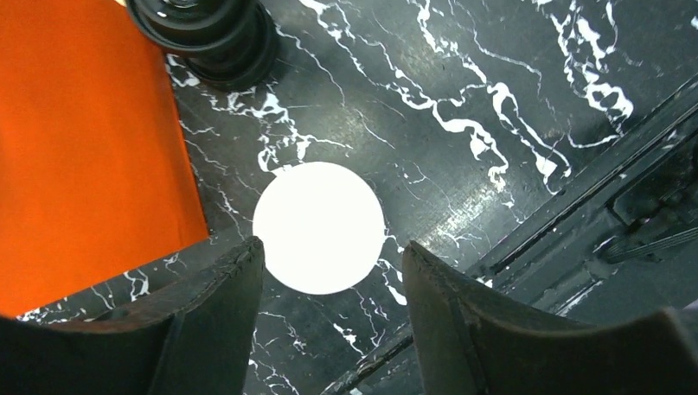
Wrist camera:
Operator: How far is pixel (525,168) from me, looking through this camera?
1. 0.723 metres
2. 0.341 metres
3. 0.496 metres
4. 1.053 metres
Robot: 2. 0.341 metres
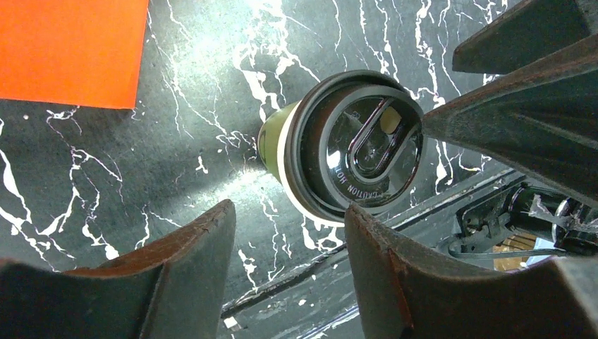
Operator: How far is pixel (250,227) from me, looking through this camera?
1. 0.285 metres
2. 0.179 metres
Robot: 1. 0.285 metres
